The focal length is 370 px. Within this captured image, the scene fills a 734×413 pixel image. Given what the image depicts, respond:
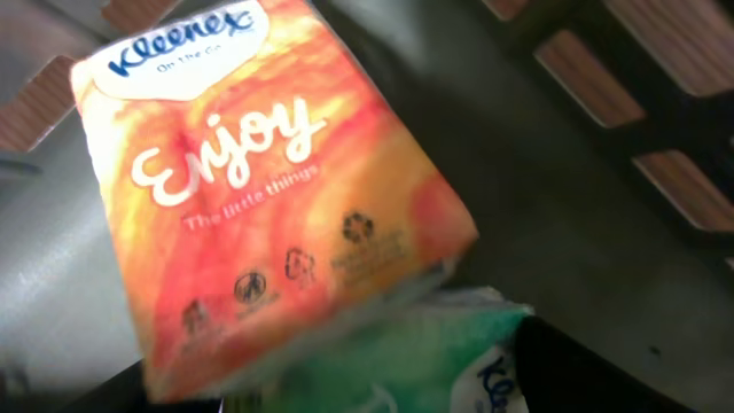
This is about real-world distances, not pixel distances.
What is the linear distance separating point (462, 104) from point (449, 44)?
17 mm

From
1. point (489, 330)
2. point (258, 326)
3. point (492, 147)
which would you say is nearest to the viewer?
point (258, 326)

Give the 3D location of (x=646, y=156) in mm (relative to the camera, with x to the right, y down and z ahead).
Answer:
(67, -12, 89)

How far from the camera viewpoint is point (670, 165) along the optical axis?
8.5cm

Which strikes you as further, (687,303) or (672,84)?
(687,303)

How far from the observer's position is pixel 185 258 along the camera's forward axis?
0.062 meters

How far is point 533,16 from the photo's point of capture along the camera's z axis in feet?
0.273

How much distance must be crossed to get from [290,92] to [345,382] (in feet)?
0.192

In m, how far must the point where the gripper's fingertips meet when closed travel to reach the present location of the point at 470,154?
0.058

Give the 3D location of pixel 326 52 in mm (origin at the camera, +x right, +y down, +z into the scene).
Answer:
(-9, -32, 76)

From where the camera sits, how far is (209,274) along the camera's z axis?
0.062 m

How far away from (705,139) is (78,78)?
0.410 ft

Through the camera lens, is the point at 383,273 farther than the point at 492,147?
No

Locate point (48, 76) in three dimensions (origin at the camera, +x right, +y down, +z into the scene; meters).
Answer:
(-0.065, -0.027, 0.075)

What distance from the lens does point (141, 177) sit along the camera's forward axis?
64 millimetres

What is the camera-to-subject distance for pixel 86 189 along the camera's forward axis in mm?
100

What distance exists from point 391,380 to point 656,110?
0.079 m

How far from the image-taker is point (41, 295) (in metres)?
0.105

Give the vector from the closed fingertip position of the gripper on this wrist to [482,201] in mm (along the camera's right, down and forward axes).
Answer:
(33, -35, 12)

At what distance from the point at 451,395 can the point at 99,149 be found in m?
0.084

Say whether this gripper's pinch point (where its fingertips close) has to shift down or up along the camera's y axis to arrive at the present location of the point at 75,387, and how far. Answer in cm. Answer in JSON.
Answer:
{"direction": "down", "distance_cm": 1.9}

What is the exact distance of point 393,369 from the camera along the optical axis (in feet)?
0.249

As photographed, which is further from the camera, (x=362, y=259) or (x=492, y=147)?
(x=492, y=147)

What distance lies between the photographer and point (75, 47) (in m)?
0.074

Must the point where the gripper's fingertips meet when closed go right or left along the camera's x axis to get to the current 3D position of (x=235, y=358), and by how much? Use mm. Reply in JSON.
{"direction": "left", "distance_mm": 21}

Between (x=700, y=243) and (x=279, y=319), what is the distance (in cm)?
10.8

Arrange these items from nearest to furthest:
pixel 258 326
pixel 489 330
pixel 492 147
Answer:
pixel 258 326
pixel 489 330
pixel 492 147
